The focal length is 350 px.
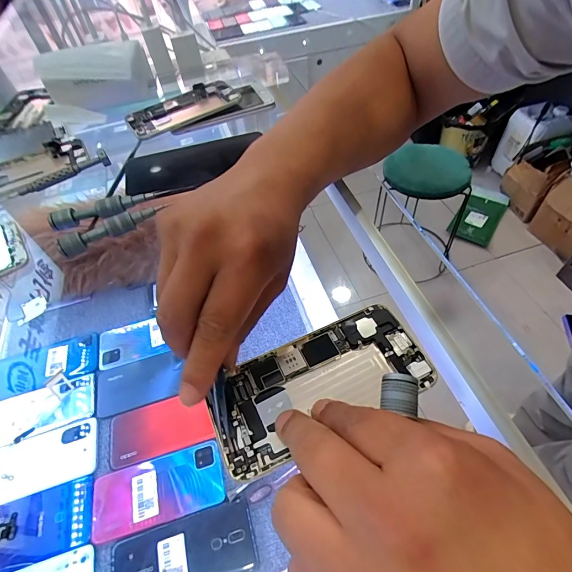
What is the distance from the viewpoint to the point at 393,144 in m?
0.345

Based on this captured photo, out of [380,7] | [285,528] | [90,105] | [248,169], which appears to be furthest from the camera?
[380,7]

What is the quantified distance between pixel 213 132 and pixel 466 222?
135.5 centimetres

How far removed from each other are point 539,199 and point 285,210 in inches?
61.17

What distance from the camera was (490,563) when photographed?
105 mm

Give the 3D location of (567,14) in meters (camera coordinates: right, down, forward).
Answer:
(0.184, -0.178, 0.229)

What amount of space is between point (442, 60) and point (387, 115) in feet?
0.219

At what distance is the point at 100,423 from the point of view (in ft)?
1.615

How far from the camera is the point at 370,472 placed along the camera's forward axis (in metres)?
0.132

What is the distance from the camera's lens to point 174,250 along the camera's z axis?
20.2 centimetres

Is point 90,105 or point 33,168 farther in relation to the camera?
point 90,105

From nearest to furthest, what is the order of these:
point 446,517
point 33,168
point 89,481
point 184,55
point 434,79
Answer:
point 446,517 < point 434,79 < point 33,168 < point 89,481 < point 184,55

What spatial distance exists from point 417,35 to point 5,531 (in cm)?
69.2

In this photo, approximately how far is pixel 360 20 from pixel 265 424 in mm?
1888

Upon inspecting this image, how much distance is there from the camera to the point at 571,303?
122.4 centimetres

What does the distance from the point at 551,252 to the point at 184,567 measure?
1.568 meters

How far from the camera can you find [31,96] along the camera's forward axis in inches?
20.12

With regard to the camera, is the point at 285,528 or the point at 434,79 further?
the point at 434,79

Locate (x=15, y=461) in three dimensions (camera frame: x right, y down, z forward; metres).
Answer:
(-0.366, 0.238, 0.474)

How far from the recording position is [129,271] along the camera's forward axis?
0.597m

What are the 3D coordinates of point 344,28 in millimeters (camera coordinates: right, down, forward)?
(260, -1148, 1561)

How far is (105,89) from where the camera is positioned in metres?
0.463

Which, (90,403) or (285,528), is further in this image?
(90,403)
